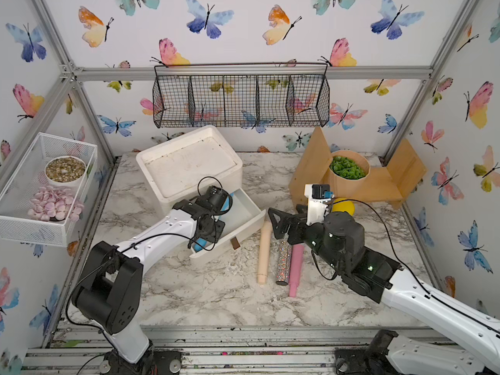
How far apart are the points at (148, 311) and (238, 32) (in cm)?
87.9
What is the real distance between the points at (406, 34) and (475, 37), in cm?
17.4
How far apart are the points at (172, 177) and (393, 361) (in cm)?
69.9
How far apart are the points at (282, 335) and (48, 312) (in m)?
0.695
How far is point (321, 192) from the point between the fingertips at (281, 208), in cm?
14.2
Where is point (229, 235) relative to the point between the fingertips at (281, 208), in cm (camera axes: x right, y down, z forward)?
-13.4, 8.4, 10.4
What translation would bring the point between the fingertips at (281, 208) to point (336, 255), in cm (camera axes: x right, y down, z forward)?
8.4, 8.2, -15.6
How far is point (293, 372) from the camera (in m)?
0.746
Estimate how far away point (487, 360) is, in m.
0.426
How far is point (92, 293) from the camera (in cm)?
47.5
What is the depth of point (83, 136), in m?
1.067
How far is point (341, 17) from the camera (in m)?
0.848
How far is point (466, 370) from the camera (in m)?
0.491
